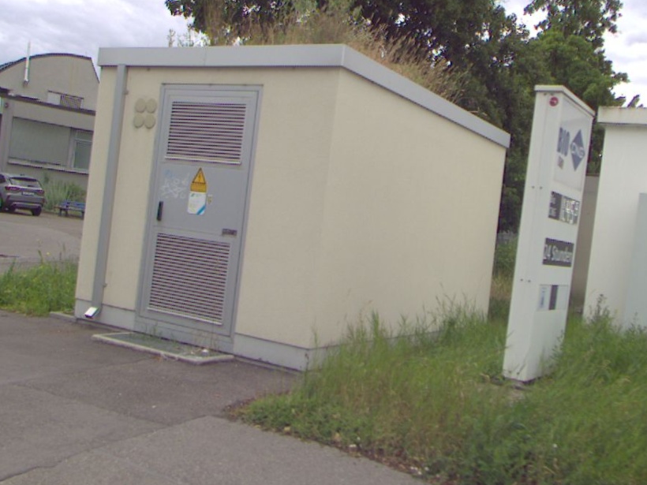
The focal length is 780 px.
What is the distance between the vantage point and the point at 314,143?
22.8 feet

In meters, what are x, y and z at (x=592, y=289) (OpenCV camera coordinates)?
(3.65, 0.61, 10.53)

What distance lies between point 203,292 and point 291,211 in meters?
1.22

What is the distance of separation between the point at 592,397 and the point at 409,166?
3.44 meters

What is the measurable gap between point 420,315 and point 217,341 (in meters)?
2.62

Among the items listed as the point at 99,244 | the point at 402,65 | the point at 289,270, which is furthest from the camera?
the point at 402,65

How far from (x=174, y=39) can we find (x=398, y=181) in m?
2.81

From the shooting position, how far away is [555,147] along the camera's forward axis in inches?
233

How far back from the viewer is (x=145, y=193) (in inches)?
314

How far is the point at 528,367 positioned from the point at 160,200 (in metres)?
3.97

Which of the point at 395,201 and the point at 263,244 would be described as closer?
the point at 263,244

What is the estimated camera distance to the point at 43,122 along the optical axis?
1625 inches

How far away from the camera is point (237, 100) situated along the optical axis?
7384mm

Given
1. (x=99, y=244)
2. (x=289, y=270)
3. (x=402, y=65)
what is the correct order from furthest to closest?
1. (x=402, y=65)
2. (x=99, y=244)
3. (x=289, y=270)

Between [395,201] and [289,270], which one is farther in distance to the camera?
[395,201]

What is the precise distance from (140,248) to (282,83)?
7.42 feet

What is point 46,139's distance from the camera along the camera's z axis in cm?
4163

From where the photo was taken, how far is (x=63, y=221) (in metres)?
32.5

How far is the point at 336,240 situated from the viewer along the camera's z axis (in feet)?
23.3

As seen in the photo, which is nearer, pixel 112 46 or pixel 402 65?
pixel 112 46

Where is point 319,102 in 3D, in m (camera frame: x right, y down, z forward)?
(-0.04, -1.19, 6.93)

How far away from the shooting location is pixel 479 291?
10530mm

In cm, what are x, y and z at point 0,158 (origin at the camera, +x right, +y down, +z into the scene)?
(-1655, -412, 3990)
